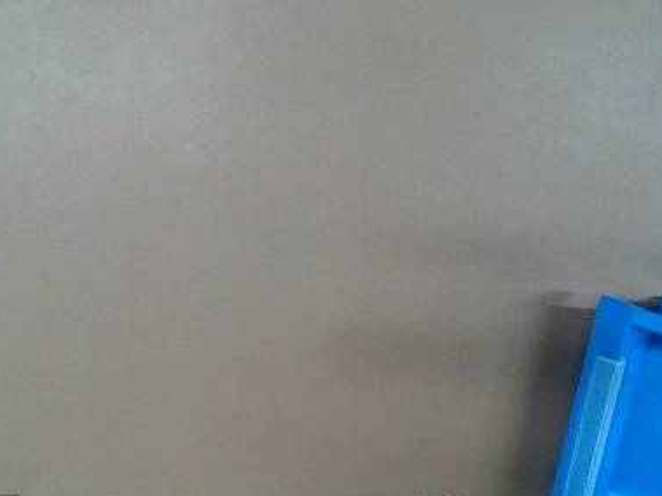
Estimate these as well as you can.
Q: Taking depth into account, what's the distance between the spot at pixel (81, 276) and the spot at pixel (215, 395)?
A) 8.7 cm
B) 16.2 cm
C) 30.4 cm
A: B
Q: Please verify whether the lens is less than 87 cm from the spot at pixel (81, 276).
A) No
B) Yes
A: B
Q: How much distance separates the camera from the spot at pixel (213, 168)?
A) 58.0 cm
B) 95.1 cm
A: A
